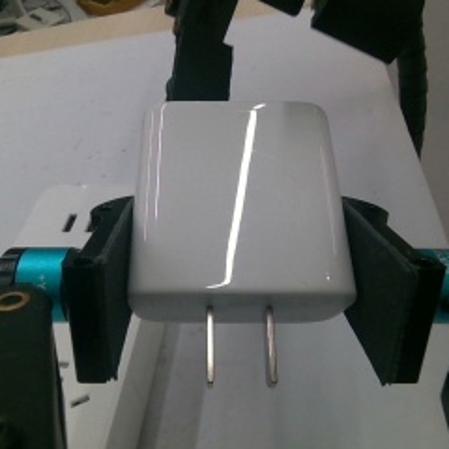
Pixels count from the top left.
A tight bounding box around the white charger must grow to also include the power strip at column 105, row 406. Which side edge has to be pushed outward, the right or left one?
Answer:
Left.
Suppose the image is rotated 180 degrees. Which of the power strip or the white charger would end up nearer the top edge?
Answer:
The power strip.
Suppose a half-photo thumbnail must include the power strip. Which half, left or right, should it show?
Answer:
Left.
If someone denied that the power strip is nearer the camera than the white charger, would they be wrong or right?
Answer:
Right.
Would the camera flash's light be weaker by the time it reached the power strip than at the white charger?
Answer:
Yes.
